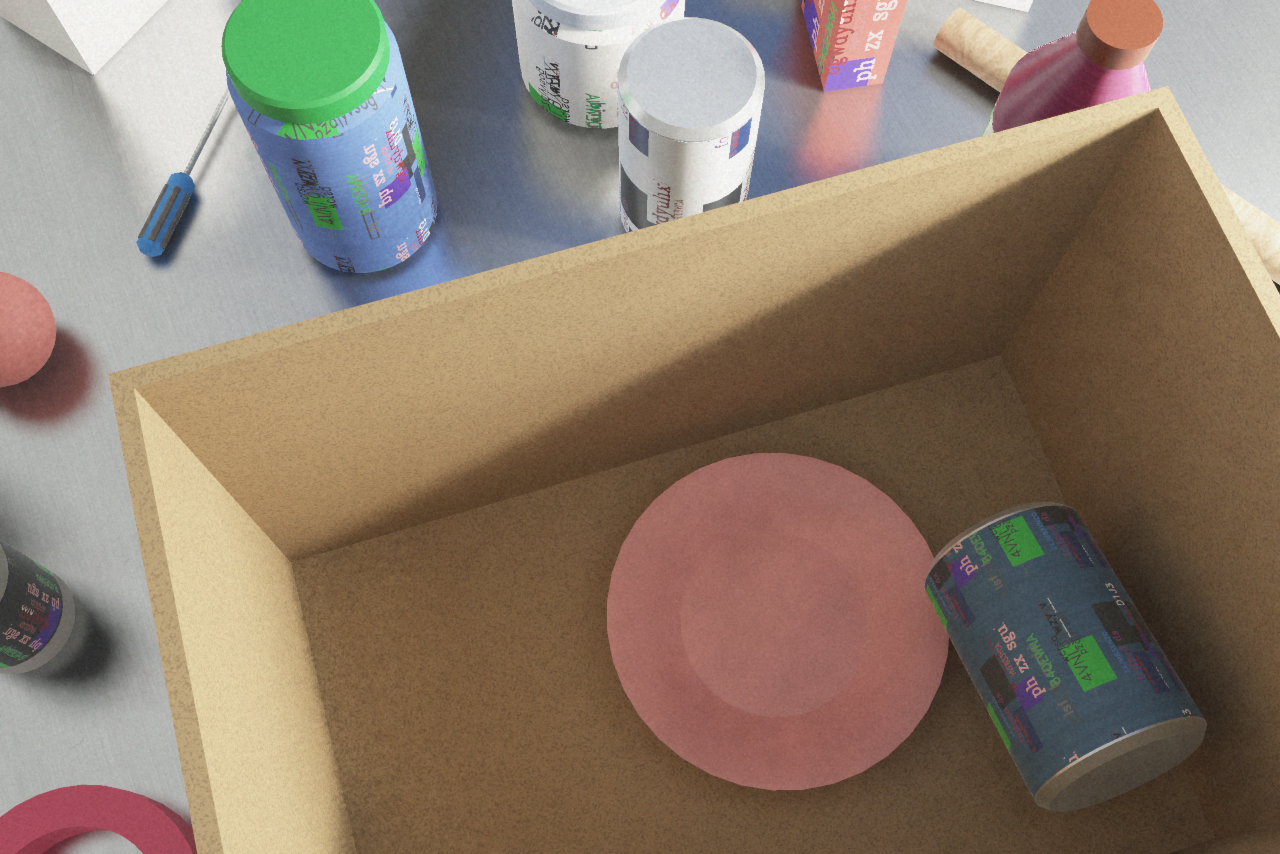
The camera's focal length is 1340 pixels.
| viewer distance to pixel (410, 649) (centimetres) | 62.5 |
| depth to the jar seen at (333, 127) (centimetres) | 57.5 |
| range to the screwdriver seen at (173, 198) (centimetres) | 69.6 |
